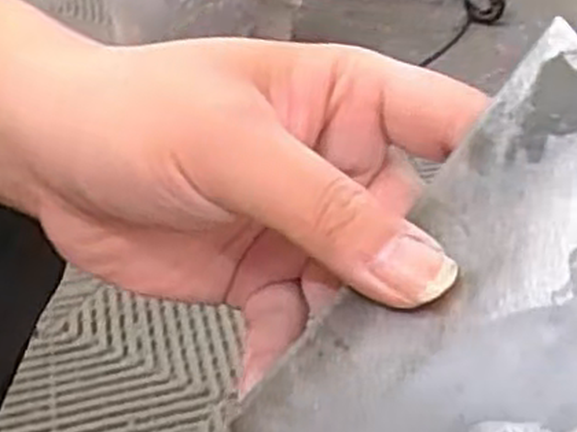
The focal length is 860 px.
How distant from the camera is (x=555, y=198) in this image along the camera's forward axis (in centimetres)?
19.5

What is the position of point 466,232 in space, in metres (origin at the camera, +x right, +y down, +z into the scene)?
(0.044, 0.004, 0.207)

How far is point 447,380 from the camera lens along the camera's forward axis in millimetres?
194

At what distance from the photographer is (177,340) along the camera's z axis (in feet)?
2.852

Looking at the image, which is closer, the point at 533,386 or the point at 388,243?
the point at 533,386

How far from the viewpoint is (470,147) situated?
0.699 ft

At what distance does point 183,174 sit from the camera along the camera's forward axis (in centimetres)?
21.0

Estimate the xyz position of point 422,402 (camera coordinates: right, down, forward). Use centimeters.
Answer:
(3.1, 4.3, 19.6)

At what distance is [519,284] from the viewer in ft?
0.636

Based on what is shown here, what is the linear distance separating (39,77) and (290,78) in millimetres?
67

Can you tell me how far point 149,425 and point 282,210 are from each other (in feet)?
2.009

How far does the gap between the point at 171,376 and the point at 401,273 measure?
2.134 feet

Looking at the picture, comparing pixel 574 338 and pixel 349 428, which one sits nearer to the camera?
pixel 574 338

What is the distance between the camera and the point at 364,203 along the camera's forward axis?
0.207 m

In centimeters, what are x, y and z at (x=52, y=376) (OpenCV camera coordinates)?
(-21.4, 14.8, 84.0)

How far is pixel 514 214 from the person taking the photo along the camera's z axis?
0.660ft

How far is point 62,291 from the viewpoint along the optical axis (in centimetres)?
91.7

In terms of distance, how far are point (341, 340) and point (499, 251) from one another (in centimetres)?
4.6

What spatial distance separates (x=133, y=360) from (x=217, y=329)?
0.271 ft

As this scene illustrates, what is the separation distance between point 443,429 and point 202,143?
8.6 cm
